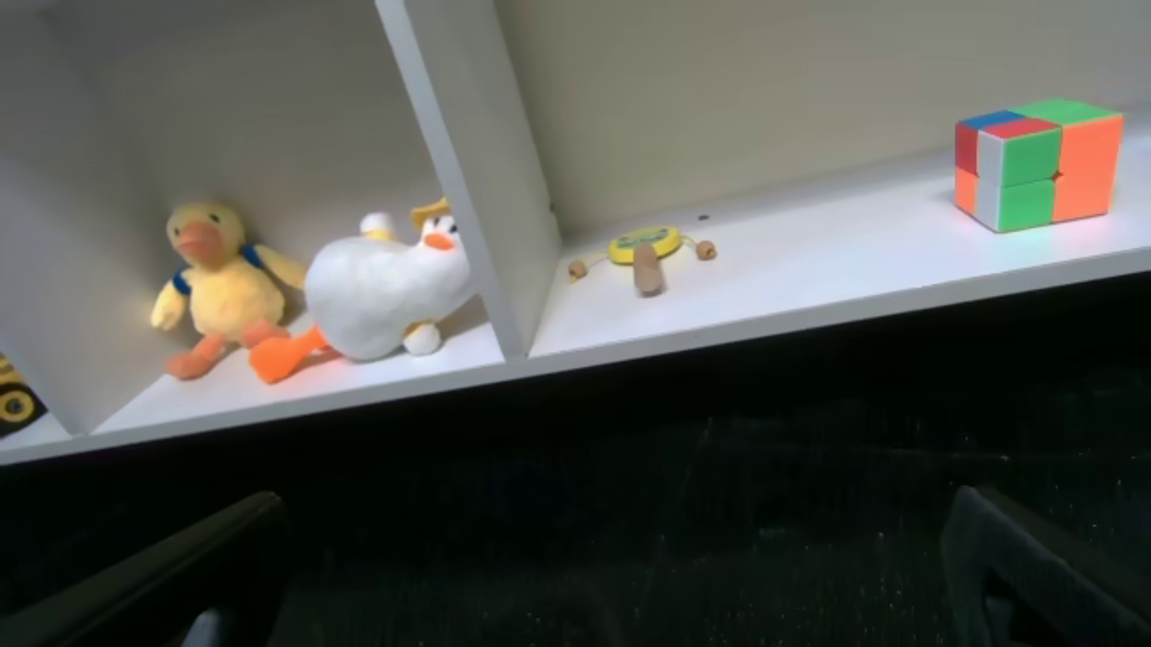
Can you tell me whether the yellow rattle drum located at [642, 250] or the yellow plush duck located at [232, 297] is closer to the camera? The yellow rattle drum
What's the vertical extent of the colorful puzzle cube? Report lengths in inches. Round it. About 2 inches
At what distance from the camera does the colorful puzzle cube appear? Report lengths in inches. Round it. About 11 inches
